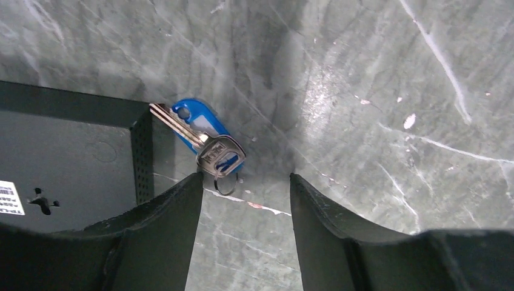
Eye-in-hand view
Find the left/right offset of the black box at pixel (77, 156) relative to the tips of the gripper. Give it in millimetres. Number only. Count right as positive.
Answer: -71
